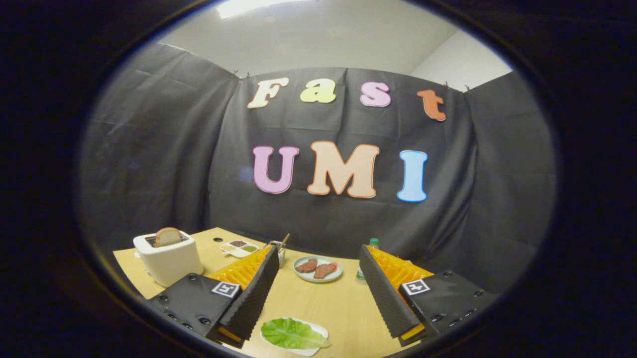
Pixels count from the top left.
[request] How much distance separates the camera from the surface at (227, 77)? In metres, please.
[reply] 0.865 metres
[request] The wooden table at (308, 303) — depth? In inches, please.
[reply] 14.9 inches
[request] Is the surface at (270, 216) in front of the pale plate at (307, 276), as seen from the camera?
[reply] no
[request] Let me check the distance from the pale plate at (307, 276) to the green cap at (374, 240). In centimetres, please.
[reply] 30.4 centimetres
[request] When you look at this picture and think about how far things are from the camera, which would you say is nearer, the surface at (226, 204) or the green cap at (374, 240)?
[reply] the green cap at (374, 240)
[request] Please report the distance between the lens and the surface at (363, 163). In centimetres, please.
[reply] 79.5 centimetres
